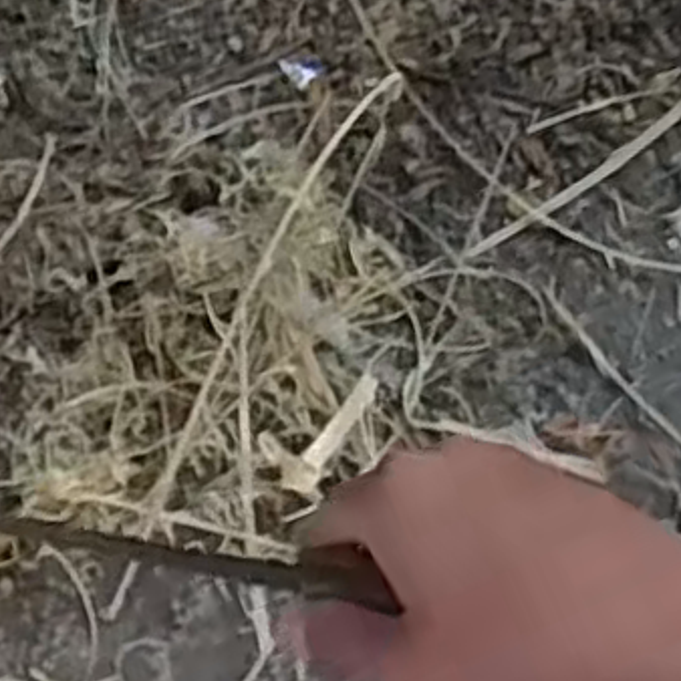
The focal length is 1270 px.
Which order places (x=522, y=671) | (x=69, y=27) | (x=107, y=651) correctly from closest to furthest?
(x=522, y=671)
(x=107, y=651)
(x=69, y=27)

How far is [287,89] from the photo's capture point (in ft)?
2.998

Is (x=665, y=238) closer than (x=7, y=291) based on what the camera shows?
No

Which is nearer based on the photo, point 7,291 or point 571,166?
point 7,291

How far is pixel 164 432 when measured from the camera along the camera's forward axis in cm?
83.4

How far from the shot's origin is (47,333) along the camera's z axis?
847 millimetres

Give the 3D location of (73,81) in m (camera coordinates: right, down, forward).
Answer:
(-0.188, -0.183, 0.894)

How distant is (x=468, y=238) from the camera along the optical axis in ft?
2.993

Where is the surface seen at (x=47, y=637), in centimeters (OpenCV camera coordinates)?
(-18.3, 18.5, 82.0)

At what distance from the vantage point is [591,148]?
3.130 feet

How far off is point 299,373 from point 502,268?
171 mm

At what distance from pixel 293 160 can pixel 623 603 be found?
0.597 metres

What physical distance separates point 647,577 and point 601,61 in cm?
68.1

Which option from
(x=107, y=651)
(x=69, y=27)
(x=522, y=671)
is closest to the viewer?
(x=522, y=671)

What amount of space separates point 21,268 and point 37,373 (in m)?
0.070

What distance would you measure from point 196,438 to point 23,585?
5.51 inches

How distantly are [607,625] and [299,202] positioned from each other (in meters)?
0.501

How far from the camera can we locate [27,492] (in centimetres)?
78.8

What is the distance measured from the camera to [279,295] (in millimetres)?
814

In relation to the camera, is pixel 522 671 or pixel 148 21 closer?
pixel 522 671

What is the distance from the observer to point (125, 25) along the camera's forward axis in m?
0.916

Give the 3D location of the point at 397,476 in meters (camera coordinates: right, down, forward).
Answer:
(0.017, 0.040, 0.376)

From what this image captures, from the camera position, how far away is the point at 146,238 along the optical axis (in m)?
0.850
